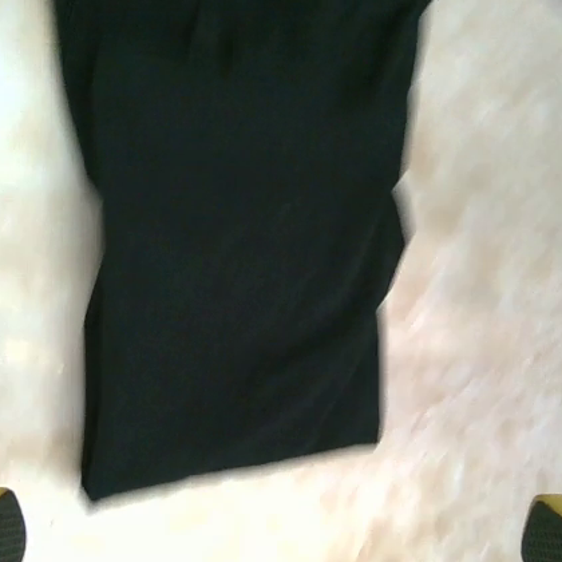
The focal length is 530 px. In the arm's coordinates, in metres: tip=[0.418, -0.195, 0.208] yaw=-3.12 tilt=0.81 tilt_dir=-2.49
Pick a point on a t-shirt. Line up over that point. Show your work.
T-shirt: at (237, 241)
Spot straight below the gripper: (2, 395)
Error right in the picture ~ 0.118 m
Error up in the picture ~ 0.078 m
Picture right, in the arm's axes = (cos(yaw), sin(yaw)) = (cos(-3.12), sin(-3.12)) = (-1.000, -0.022)
Picture up, in the arm's axes = (-sin(yaw), cos(yaw)) = (0.022, -1.000)
Move = error right * picture right + error up * picture up = 0.118 * (-1.000, -0.022) + 0.078 * (0.022, -1.000) = (-0.116, -0.081) m
Goal = tip + move = (0.418, -0.195) + (-0.116, -0.081) = (0.302, -0.276) m
Length of the move = sqrt((-0.116)**2 + (-0.081)**2) = 0.141 m
Lined up already (within 0.02 m)? 0.141 >= 0.02, so no
